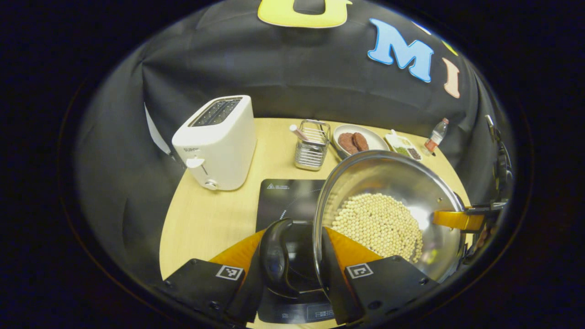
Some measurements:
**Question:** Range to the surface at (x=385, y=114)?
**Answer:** 514 millimetres

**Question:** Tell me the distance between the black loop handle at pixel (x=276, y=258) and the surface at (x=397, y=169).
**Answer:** 237 millimetres

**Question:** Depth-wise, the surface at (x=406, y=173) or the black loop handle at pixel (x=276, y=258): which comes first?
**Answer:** the black loop handle at pixel (x=276, y=258)

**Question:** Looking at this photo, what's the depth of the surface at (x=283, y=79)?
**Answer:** 402 millimetres

